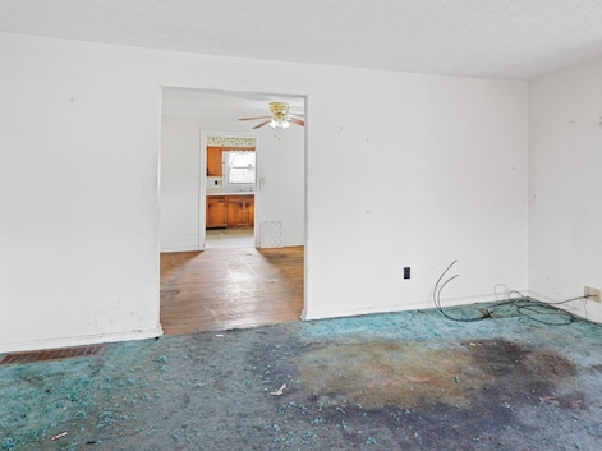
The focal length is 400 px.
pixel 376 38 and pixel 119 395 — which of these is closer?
pixel 119 395

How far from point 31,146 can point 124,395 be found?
189 cm

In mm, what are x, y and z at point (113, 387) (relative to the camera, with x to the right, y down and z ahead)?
(-1102, 957, 2370)

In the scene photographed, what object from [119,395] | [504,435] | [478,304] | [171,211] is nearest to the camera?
[504,435]

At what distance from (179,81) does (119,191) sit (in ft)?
3.19

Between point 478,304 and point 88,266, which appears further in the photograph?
point 478,304

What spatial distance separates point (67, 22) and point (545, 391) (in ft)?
12.2

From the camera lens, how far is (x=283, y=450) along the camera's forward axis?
5.80ft

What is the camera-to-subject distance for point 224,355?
281 cm

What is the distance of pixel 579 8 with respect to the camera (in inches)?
90.7

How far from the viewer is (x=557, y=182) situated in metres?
3.71

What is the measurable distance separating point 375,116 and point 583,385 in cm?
256

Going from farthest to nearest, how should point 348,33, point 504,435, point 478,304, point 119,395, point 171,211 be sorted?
point 171,211 > point 478,304 > point 348,33 > point 119,395 > point 504,435

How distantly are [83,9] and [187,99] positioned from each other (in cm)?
284

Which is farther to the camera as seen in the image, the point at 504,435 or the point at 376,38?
the point at 376,38

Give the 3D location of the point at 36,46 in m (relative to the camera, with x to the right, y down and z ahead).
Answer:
(-1.86, -1.26, 2.90)

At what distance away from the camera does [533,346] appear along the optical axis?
2.87 m

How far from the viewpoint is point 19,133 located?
2.89 m

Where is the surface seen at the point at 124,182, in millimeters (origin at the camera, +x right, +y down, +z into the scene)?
(-1344, -331, 3097)

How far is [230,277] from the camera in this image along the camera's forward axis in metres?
5.12

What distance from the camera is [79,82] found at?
9.78ft

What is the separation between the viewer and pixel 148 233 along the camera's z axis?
10.3 feet

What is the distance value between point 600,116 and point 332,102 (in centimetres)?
226
